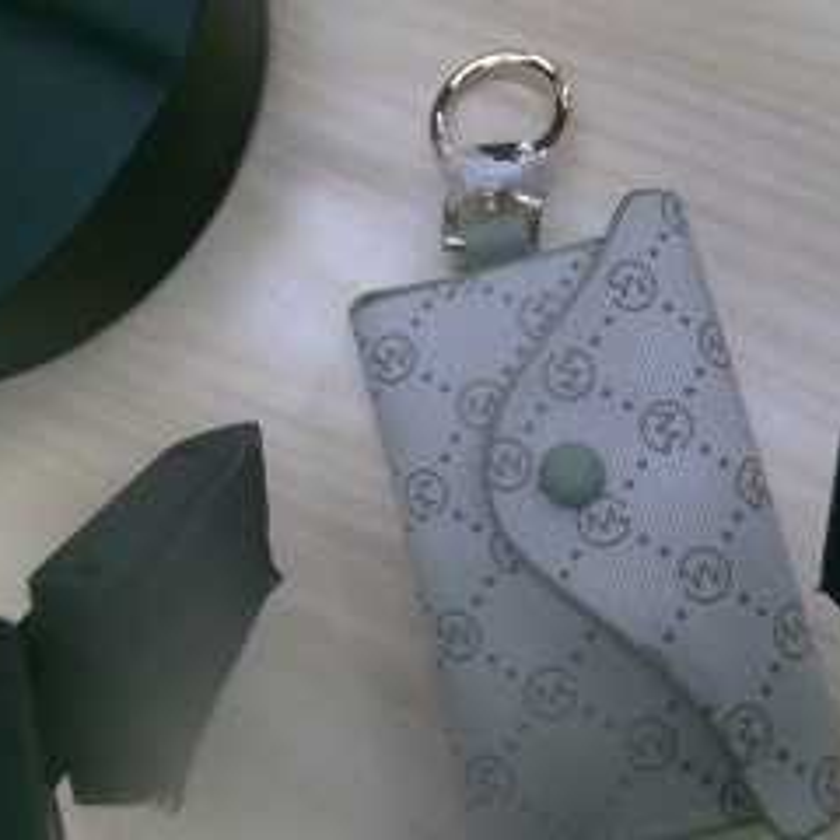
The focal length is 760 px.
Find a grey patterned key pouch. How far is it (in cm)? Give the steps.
Position in the image: (642, 722)
Endpoints: (421, 590), (767, 503)
Apparent size = sqrt((767 - 421)^2 + (590 - 503)^2) = 357 px
True size: about 5.9 cm
Depth = focal length * true size / apparent size = 760 * 5.9 / 357 = 12.6 cm
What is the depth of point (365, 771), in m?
0.146
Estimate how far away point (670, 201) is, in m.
0.131
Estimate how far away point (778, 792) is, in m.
0.115
